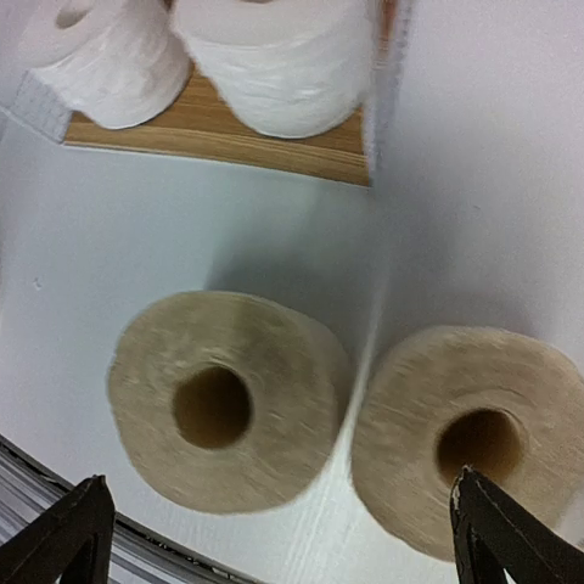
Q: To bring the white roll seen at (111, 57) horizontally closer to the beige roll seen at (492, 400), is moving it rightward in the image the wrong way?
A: No
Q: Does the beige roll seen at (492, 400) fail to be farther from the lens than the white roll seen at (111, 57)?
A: Yes
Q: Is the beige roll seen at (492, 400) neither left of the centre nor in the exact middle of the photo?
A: Yes
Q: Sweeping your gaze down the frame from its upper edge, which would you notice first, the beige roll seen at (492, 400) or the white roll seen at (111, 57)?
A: The white roll
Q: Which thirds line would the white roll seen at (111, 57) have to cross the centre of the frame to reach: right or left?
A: Right
